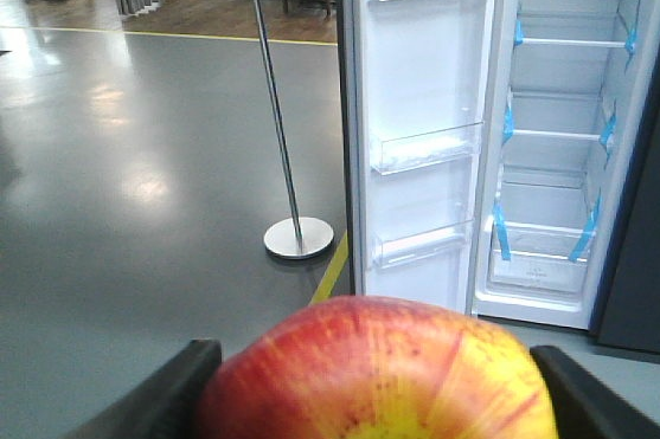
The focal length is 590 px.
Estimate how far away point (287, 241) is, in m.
2.279
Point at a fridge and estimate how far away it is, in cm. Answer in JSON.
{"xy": [501, 95], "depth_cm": 149.3}
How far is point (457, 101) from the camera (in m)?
1.393
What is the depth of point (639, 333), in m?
1.697
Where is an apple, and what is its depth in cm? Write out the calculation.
Pixel: (380, 418)
Edge pixels: (194, 418), (552, 418)
Size in the image = 552 − 194 = 358 px
True size ≈ 5.9 cm
Distance from the camera = focal length × true size / size in the image = 590 × 5.9 / 358 = 9.7 cm
